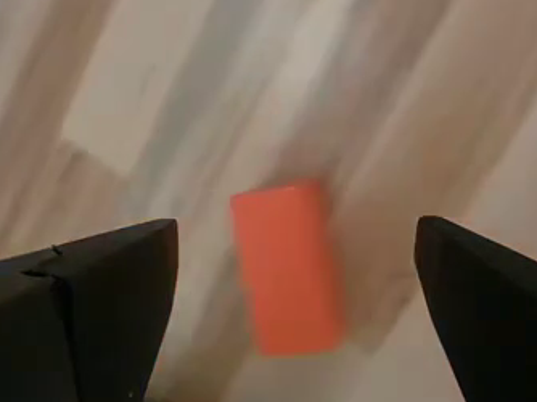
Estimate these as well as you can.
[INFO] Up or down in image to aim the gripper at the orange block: down
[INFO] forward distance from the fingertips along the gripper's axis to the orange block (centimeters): 7.3
